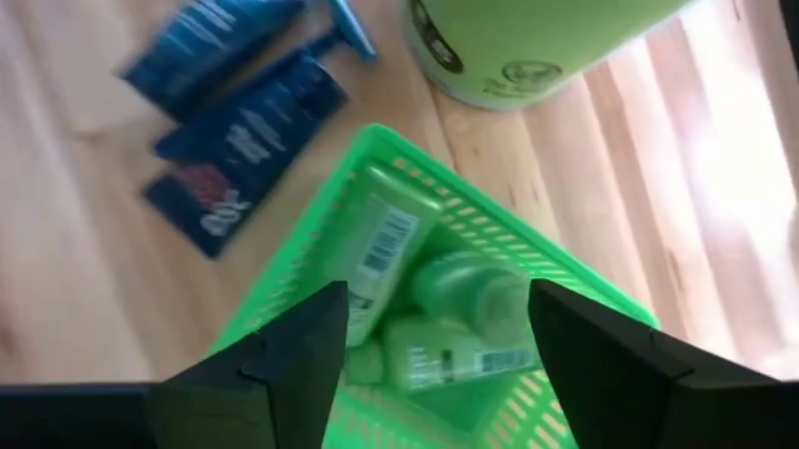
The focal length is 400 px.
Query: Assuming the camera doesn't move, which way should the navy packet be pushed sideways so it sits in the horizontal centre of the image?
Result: right
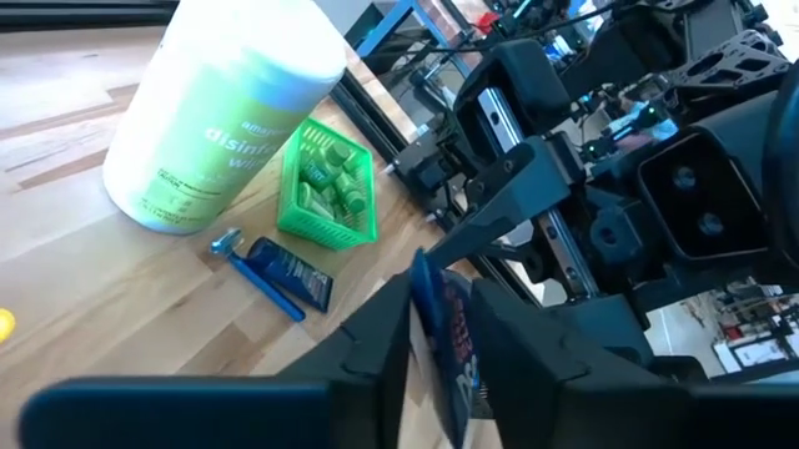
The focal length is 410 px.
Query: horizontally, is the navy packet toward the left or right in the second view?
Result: left
